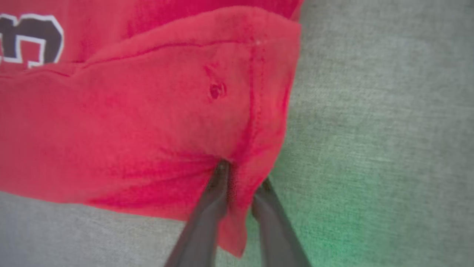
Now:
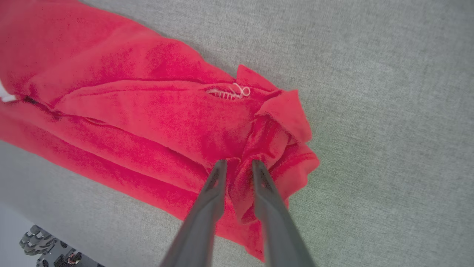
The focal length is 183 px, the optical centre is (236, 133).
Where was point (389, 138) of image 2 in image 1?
[436, 154]
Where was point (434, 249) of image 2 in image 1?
out of view
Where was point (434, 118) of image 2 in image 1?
out of view
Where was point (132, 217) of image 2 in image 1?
out of view
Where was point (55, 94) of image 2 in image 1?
out of view
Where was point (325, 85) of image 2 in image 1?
[323, 89]
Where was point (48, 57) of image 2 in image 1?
out of view
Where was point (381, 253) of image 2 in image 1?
out of view
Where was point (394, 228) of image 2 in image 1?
out of view
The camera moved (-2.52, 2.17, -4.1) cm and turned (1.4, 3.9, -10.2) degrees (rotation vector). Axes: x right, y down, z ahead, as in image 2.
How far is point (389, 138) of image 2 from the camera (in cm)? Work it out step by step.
In image 1: (436, 154)
Lens distortion: too large to triangulate
Depth ≈ 12.0 cm
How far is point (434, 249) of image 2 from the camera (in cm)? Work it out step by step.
In image 1: out of view, so can't triangulate
Depth ≈ 11.9 cm
